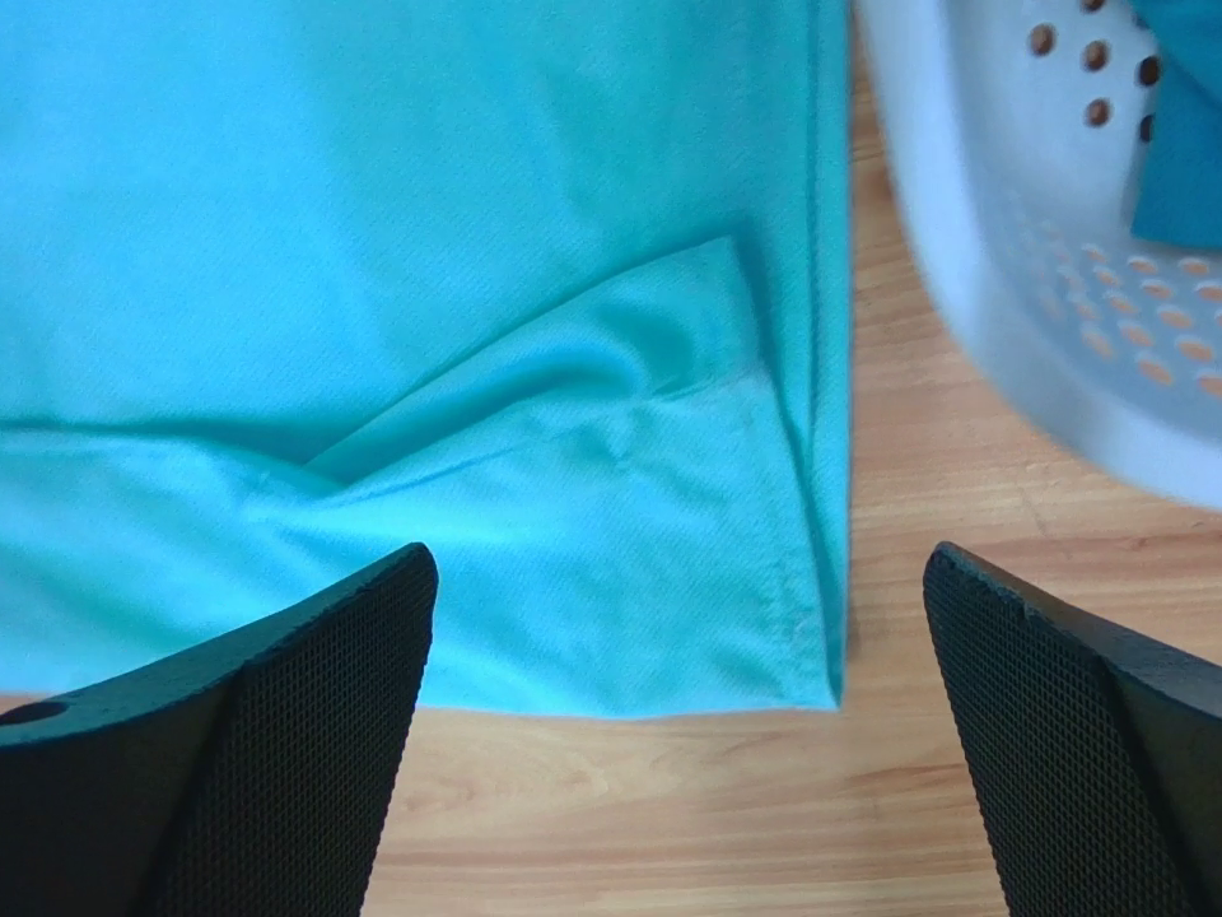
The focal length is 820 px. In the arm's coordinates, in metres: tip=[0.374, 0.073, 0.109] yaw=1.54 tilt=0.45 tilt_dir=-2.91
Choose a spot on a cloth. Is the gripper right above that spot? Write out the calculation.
Cloth: pixel (367, 271)
Where the gripper would land: (727, 382)
Error right in the picture ≈ -0.100 m
Error up in the picture ≈ 0.030 m
Picture right, in the arm's axes = (cos(yaw), sin(yaw)) = (cos(1.54), sin(1.54)) = (0.031, 1.000)
Picture up, in the arm's axes = (-sin(yaw), cos(yaw)) = (-1.000, 0.031)
Move = error right × picture right + error up × picture up = -0.100 × (0.031, 1.000) + 0.030 × (-1.000, 0.031) = (-0.033, -0.099) m
Target = tip + move = (0.374, 0.073) + (-0.033, -0.099) = (0.341, -0.026) m
Length of the move = √((-0.033)² + (-0.099)²) = 0.104 m
Lined up (within 0.02 m)? 0.104 ≥ 0.02, so no
